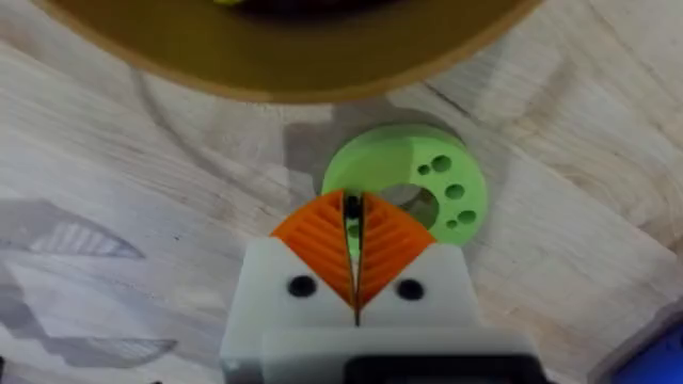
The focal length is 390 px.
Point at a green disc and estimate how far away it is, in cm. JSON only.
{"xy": [407, 154], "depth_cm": 18.8}
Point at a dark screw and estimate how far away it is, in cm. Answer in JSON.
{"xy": [302, 287], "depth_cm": 14.9}
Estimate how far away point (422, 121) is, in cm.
20.0
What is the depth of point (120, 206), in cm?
23.3
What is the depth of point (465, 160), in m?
0.190
